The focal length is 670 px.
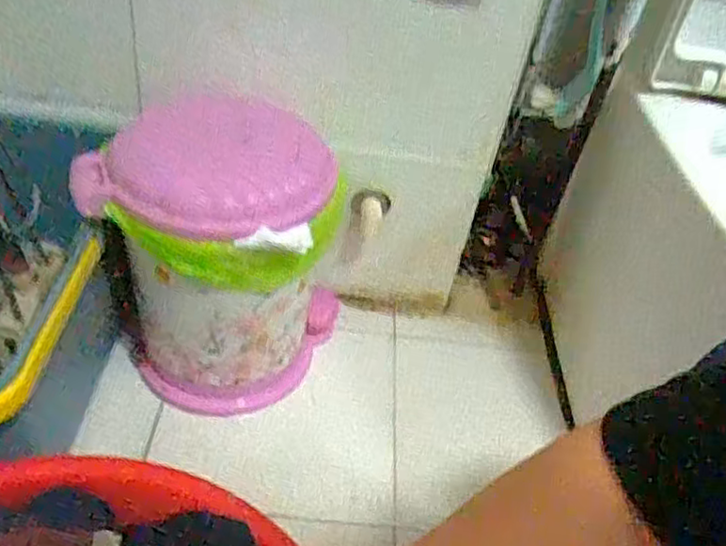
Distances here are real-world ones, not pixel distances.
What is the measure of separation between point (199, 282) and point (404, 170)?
0.328 m

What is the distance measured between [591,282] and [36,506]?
781 millimetres

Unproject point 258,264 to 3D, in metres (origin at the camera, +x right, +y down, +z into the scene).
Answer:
(-0.107, -0.009, 0.676)

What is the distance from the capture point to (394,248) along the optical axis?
0.984m

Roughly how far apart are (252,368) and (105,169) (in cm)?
29.3

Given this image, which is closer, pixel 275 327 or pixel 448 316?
pixel 275 327

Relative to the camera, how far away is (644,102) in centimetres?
76.1

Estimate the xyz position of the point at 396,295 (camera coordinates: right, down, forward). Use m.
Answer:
(0.052, 0.034, 1.034)

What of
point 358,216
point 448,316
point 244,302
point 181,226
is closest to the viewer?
point 181,226

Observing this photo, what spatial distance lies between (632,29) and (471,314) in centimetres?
48.0

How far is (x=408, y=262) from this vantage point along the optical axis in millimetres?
1003

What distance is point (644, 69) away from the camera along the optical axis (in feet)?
2.579

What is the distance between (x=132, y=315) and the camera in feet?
2.693

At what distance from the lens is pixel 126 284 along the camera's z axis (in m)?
0.805

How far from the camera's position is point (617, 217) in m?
0.926

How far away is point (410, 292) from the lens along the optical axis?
3.389 ft

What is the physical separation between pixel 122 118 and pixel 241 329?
33.3 cm

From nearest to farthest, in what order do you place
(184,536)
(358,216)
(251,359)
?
(184,536) < (251,359) < (358,216)

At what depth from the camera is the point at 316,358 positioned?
0.951 meters

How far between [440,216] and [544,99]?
214mm

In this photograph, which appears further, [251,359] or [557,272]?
[557,272]

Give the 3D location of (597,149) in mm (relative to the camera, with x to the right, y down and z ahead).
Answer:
(296, -156, 840)

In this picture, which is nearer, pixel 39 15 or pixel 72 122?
pixel 39 15
